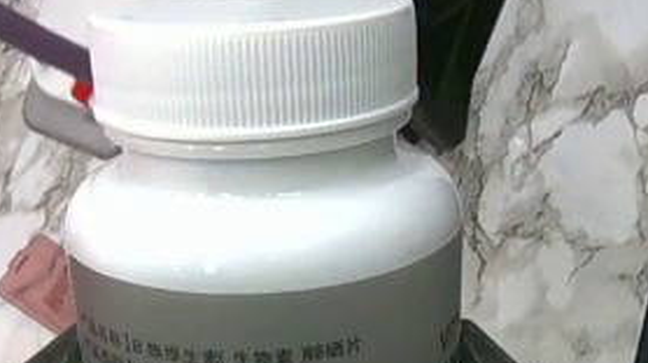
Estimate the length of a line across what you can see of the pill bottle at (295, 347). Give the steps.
Real span ≈ 4.5 cm
Edge pixels: (82, 347), (455, 347)
Apparent span = 455 − 82 = 373 px
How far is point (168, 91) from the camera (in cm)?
9.3
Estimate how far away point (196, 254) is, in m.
0.096
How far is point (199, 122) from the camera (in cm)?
9.3
